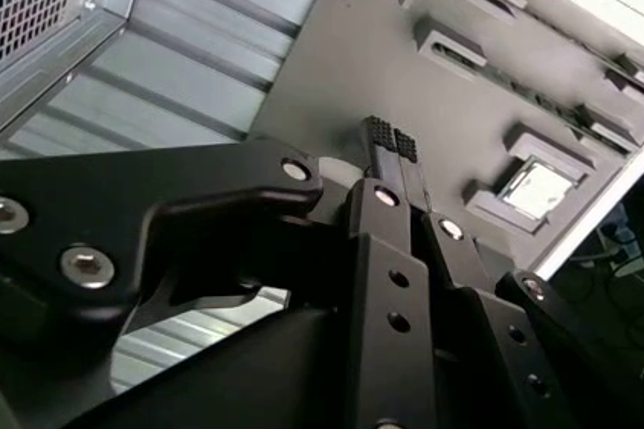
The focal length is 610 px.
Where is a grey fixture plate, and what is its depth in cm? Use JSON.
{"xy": [354, 66], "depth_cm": 35.9}
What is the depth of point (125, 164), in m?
0.090
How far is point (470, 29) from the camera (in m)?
0.343
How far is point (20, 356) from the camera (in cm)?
6.9
